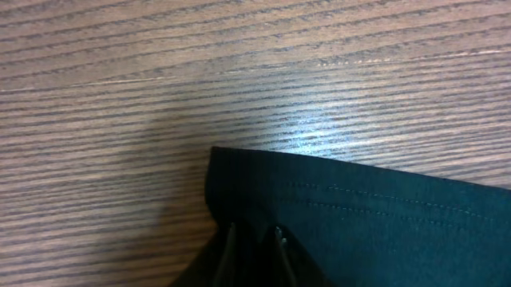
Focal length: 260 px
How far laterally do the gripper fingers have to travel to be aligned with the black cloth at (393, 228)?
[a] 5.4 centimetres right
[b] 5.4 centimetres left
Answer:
a
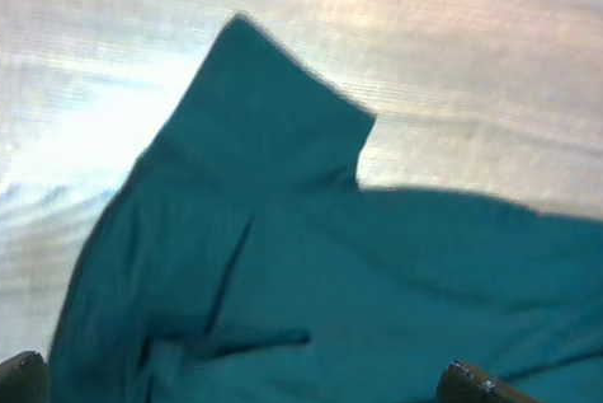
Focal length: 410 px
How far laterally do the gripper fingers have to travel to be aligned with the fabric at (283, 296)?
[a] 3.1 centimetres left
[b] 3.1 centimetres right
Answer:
b
